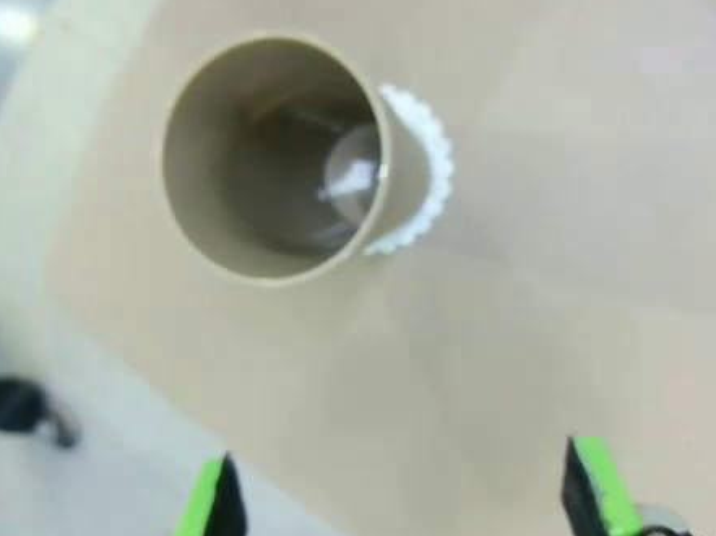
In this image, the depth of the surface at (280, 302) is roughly 0.370 metres.
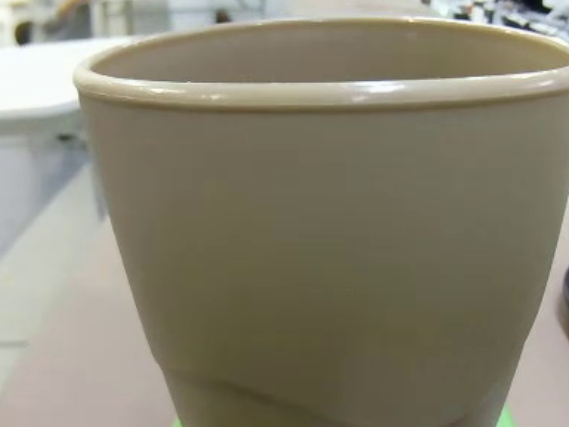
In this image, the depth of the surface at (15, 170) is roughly 2.566 metres.
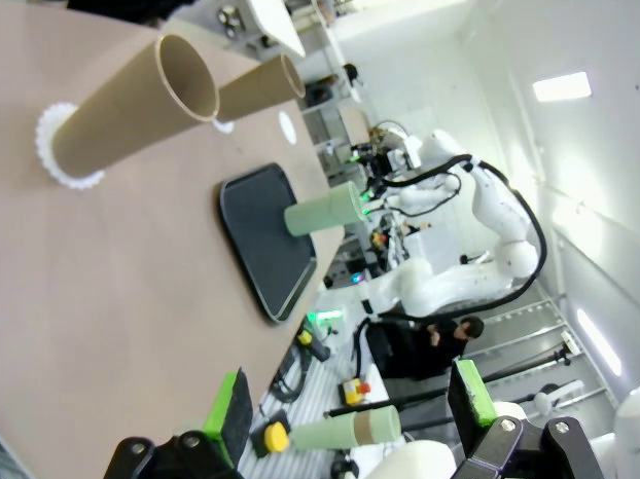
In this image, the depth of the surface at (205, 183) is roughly 0.557 metres.
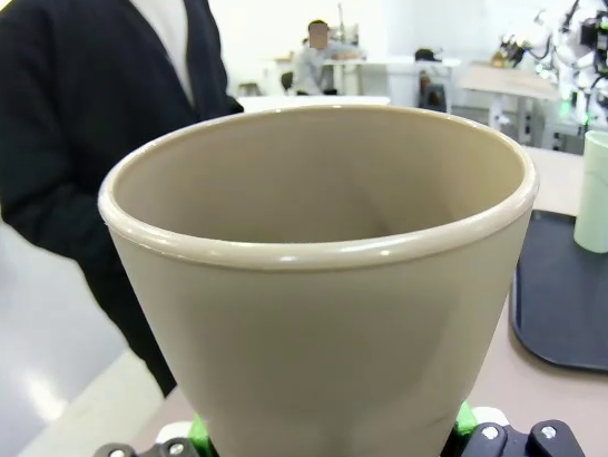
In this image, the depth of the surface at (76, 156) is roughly 0.479 metres.
